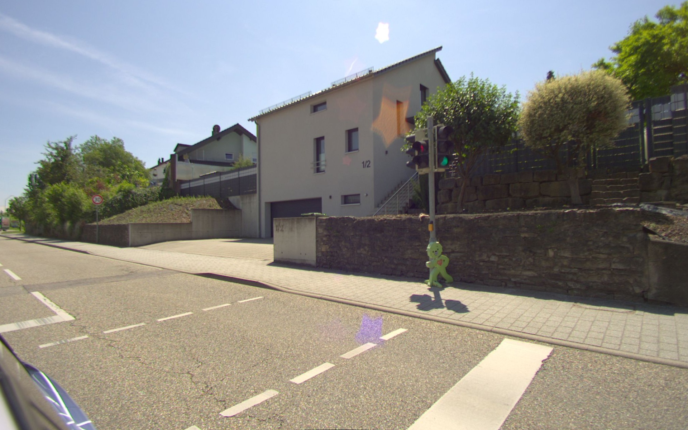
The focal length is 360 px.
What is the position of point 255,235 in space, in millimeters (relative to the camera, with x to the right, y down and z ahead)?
(-5266, 1315, 22635)

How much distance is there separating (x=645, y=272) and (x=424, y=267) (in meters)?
3.54

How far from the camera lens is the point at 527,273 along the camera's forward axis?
6.22m

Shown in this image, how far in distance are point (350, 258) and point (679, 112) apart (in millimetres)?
8805

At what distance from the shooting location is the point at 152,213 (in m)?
23.4

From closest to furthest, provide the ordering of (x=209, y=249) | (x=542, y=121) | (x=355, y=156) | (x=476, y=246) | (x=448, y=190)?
(x=476, y=246) < (x=542, y=121) < (x=448, y=190) < (x=209, y=249) < (x=355, y=156)

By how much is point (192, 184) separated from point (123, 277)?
68.4 ft

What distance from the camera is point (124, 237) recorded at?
19.5 meters

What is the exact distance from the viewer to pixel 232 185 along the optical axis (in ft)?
82.0

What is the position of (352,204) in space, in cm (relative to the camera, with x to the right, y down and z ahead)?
(66, -46, 1734)

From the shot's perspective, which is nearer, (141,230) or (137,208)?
(141,230)

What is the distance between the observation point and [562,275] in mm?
5882

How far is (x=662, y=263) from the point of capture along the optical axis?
5.10 meters

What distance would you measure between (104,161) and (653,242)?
60759 millimetres

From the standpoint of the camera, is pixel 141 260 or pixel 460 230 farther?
pixel 141 260

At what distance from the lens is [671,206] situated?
7141 millimetres

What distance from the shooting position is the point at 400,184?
1773cm

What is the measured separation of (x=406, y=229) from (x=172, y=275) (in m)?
6.51

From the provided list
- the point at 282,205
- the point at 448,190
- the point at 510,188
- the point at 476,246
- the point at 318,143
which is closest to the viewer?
the point at 476,246

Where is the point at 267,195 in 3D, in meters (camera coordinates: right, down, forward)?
(-4.29, -1.08, 21.59)

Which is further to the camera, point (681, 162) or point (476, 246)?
point (681, 162)

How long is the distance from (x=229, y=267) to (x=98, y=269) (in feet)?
15.1

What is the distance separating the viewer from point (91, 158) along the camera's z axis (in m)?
49.2
